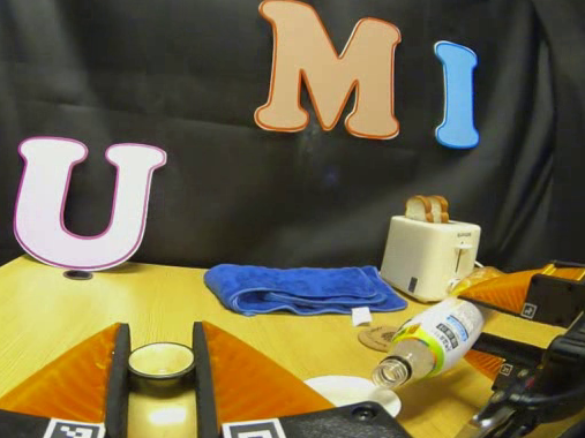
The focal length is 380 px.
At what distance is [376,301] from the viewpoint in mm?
568

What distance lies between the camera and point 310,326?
47.7 cm

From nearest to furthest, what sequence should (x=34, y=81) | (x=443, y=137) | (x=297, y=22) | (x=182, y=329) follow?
(x=182, y=329), (x=34, y=81), (x=297, y=22), (x=443, y=137)

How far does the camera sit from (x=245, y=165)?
665mm

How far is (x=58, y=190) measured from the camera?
554mm

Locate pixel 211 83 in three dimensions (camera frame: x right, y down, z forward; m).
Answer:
(-0.138, -0.280, 0.621)

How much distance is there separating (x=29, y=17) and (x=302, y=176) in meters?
0.657

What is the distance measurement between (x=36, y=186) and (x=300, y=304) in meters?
0.503

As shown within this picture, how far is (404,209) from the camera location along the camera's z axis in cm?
79.0

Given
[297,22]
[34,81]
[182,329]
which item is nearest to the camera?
[182,329]

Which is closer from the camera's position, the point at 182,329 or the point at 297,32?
the point at 182,329

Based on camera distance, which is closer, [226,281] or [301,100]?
[226,281]

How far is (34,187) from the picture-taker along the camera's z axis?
20.93 inches

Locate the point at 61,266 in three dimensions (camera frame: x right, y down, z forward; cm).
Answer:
(-37.2, 10.5, 52.4)

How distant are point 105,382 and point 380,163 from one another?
28.18 inches

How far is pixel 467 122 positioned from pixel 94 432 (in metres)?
0.933

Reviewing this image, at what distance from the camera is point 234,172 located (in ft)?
2.173

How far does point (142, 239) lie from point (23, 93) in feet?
1.291

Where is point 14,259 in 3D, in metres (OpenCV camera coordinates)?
(-0.491, 0.107, 0.532)

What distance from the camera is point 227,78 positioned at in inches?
24.71

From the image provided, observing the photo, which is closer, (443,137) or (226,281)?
(226,281)

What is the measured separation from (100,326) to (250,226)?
1.254 feet

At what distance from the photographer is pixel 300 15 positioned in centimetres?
64.1
